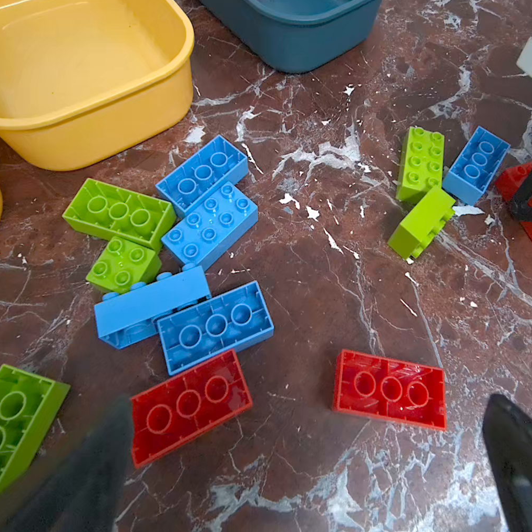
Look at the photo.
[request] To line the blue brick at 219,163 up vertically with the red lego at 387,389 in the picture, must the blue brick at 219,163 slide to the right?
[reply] yes
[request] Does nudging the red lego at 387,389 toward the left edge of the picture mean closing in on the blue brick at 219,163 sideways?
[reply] yes
